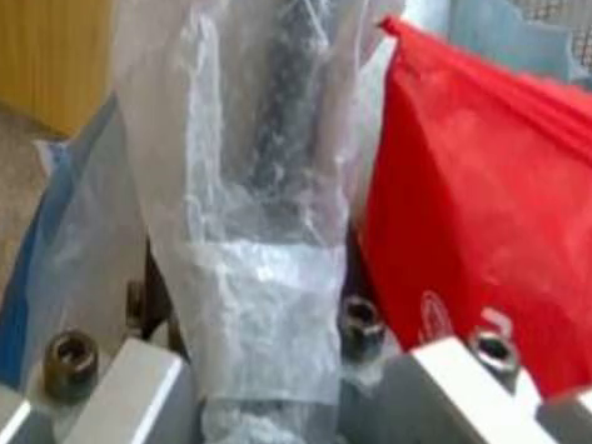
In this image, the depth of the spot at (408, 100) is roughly 5.6 inches.
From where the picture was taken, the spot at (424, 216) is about 5.6 inches away.
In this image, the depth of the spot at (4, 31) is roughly 15.1 inches.
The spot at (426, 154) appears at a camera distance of 5.5 inches.
